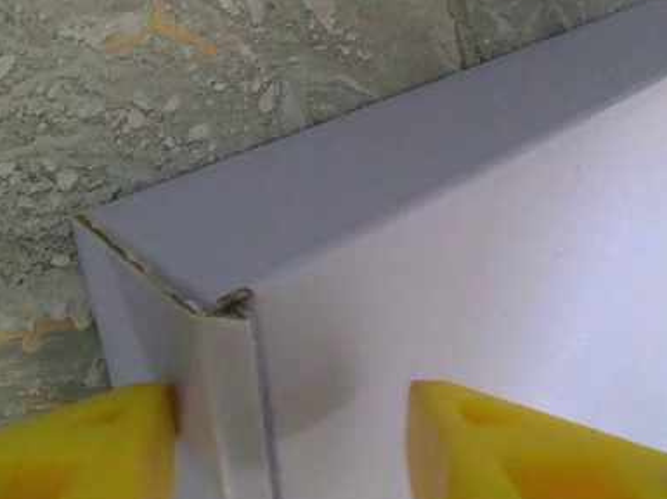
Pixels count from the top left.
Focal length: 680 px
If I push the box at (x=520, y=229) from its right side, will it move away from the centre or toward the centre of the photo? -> toward the centre
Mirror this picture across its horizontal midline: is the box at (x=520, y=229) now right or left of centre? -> right
